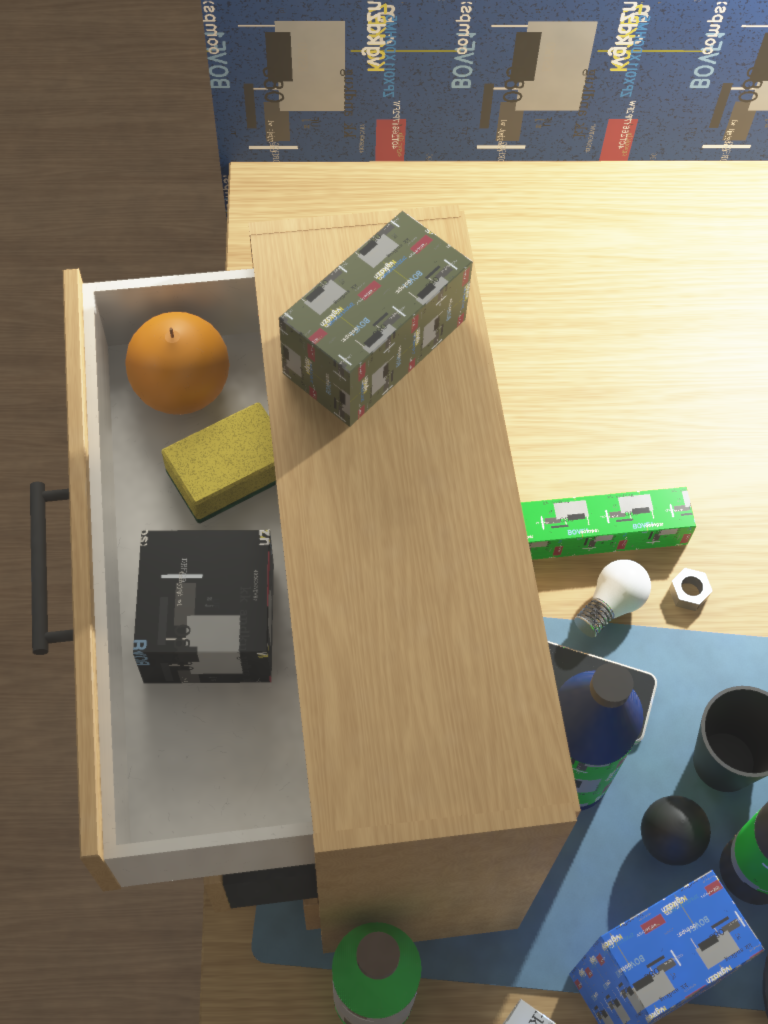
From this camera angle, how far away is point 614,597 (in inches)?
49.58

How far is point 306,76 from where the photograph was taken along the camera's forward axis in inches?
56.06

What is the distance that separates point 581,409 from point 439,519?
0.48m

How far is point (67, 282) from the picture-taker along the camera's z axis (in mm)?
1059

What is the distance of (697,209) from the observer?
1.52 metres

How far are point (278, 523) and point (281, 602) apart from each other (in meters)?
0.07

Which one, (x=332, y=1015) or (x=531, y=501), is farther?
(x=531, y=501)

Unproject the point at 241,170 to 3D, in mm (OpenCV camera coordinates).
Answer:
(-154, -370, 1529)

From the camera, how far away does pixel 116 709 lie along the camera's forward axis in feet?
3.13

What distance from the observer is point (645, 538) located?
1309 mm

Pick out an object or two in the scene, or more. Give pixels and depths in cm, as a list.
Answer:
- bulb (614, 596): 125.9 cm
- box (608, 522): 129.8 cm

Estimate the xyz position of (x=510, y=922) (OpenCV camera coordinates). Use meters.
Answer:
(0.102, 0.330, 1.135)

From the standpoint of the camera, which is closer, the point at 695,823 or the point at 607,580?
the point at 695,823

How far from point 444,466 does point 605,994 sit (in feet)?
1.39

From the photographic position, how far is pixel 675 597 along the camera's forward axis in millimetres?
1298

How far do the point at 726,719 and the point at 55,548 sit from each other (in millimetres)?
1398

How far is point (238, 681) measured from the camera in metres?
1.01

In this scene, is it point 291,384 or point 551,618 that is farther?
point 551,618
